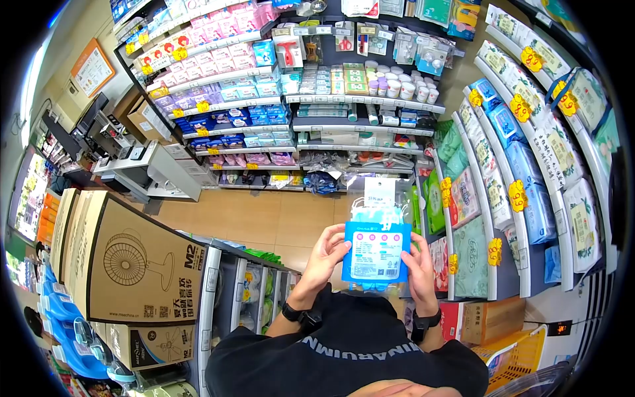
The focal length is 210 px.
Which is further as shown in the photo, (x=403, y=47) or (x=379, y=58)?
(x=379, y=58)

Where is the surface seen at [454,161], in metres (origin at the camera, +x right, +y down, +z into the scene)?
(0.748, -0.192, 0.890)

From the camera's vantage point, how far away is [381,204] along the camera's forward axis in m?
0.432

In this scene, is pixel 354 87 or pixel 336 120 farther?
pixel 336 120

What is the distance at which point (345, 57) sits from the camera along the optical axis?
96.2 cm

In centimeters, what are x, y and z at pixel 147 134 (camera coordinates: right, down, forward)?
(-142.8, -54.7, 126.3)

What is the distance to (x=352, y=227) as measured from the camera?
1.394 ft

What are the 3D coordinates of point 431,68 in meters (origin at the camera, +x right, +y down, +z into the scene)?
(0.586, -0.640, 0.738)

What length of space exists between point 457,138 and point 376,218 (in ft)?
2.650

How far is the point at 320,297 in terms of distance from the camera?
598 millimetres

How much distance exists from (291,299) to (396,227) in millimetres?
273

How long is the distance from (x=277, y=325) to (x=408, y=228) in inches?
14.60

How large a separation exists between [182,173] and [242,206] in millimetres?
704

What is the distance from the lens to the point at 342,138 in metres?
1.262

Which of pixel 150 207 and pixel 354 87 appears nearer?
pixel 354 87

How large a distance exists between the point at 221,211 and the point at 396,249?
6.106 ft

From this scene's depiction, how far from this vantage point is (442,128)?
3.933 feet

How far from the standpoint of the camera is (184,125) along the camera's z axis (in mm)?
1219

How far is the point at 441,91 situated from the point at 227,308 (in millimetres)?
1644

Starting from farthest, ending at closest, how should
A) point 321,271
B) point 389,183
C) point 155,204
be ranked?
point 155,204
point 389,183
point 321,271

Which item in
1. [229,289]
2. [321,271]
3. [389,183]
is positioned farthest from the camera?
[229,289]

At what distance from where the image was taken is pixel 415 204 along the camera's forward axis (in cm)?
141.7

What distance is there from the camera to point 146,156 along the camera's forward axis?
1.239 metres
